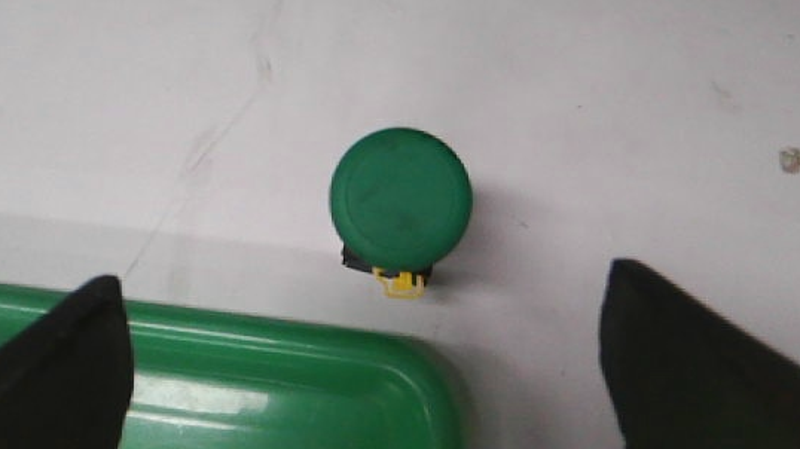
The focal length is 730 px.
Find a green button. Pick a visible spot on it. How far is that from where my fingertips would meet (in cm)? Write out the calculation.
Where the fingertips would meet: pixel (374, 323), depth ≈ 11.7 cm
Green button: pixel (402, 205), depth ≈ 18.4 cm
Ahead = object depth − fingertip depth = 18.4 − 11.7 = 6.7 cm
Right of the fingertips ≈ 0.8 cm
Down from the fingertips ≈ -1.1 cm
Total distance = √(ahead² + right² + down²) = √(6.7² + 0.8² + (-1.1)²) = 6.8 cm
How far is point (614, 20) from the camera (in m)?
0.28
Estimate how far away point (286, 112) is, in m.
0.27
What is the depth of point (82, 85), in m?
0.27
